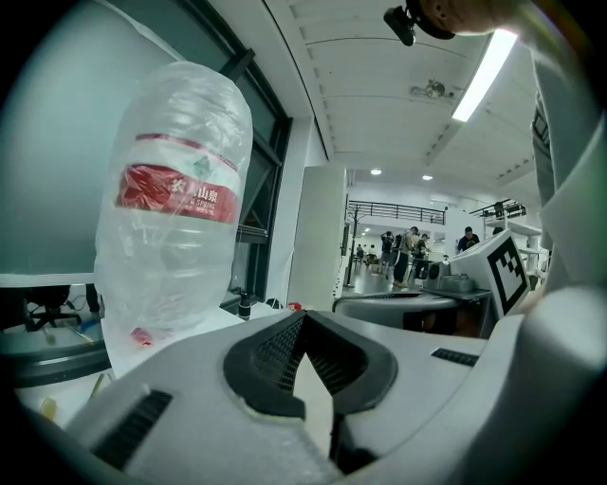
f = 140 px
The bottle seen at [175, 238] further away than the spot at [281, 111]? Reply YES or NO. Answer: NO
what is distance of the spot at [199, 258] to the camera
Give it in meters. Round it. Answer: 0.18 m
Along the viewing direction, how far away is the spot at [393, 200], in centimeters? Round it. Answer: 623 cm
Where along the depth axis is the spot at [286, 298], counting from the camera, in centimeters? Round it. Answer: 135 cm
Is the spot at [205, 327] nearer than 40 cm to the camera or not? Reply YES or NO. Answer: YES
